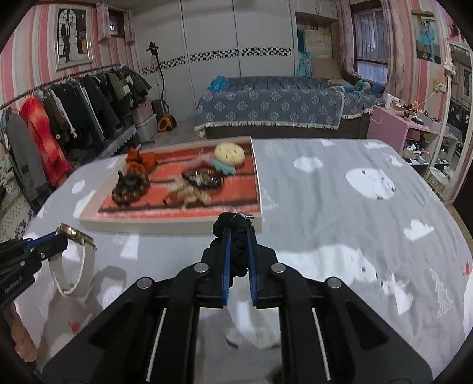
In the real world, how wide is the cream plush cookie at <229, 154> in centimetres? Number only.
Answer:
6
